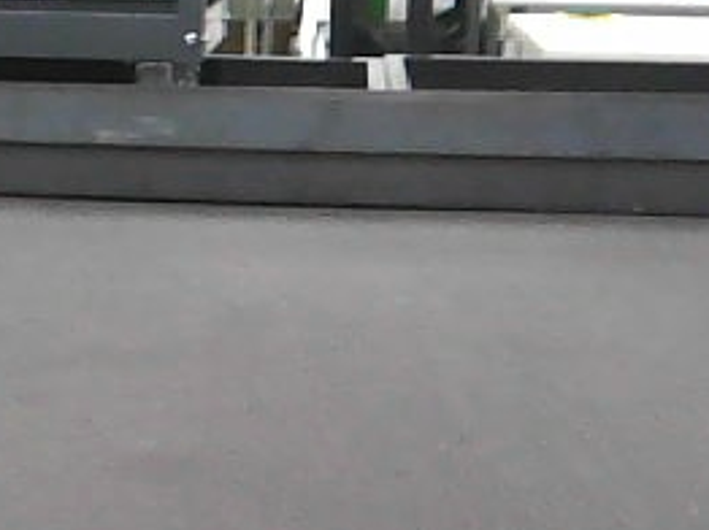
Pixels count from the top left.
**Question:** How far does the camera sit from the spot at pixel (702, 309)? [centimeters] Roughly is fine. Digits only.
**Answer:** 81

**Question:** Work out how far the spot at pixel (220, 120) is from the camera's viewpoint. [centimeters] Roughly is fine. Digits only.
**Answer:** 100

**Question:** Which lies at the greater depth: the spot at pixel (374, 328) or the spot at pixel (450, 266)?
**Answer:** spot at pixel (450, 266)

